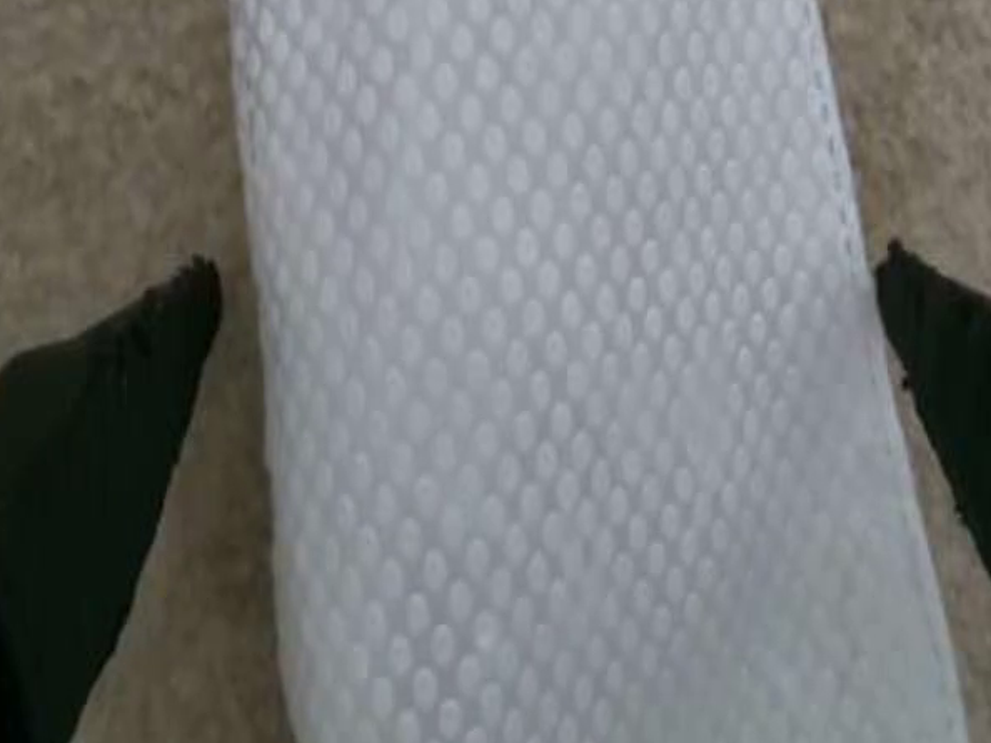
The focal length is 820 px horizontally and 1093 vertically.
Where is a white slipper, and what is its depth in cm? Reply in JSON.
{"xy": [556, 241], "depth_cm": 12.7}
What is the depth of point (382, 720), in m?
0.117
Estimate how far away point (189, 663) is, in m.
0.125
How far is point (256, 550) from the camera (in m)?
0.128
